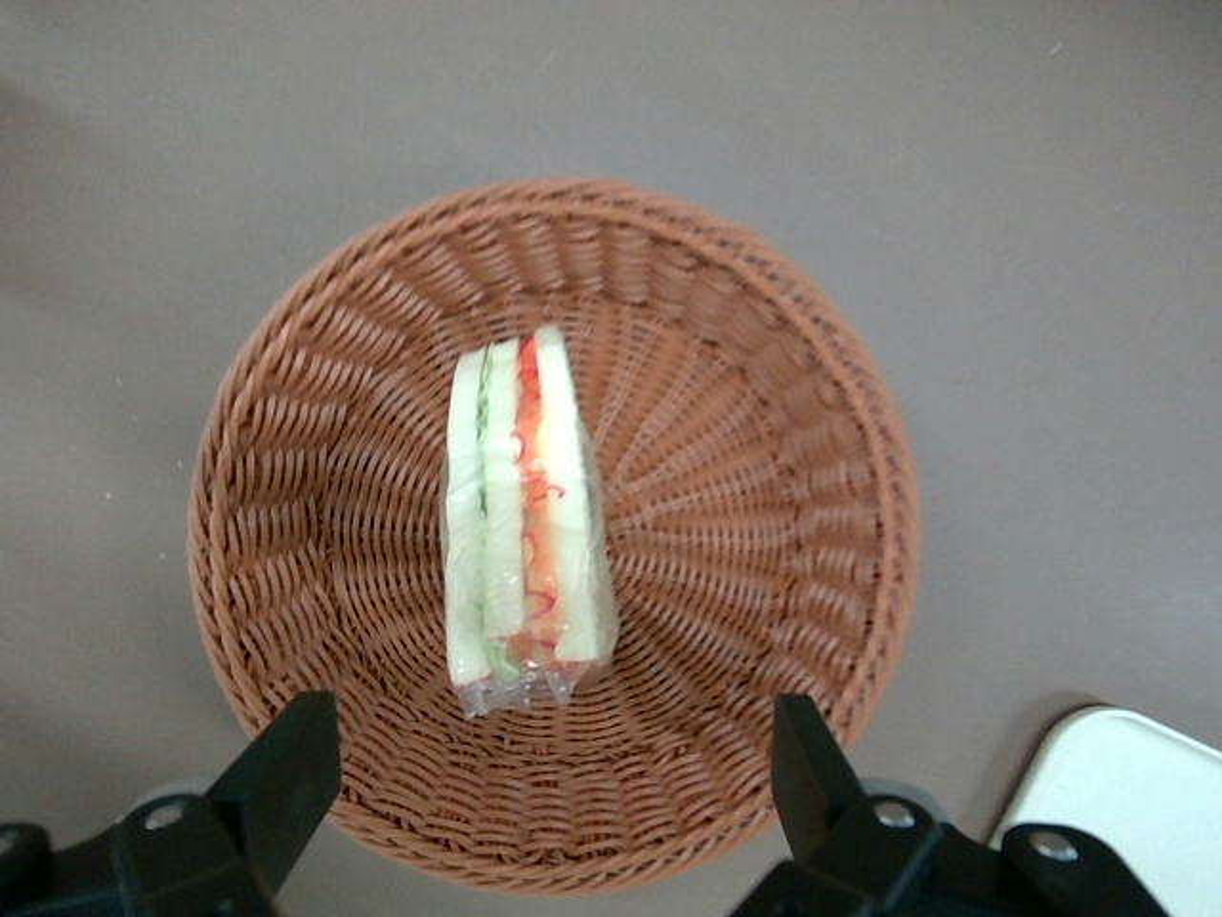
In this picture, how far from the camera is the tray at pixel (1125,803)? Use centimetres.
around 37.5 centimetres
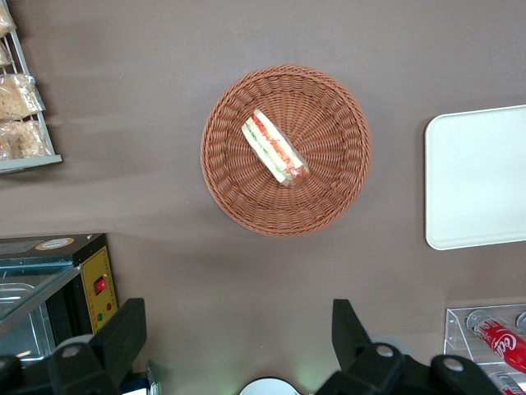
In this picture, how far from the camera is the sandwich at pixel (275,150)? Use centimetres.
around 50.0 centimetres
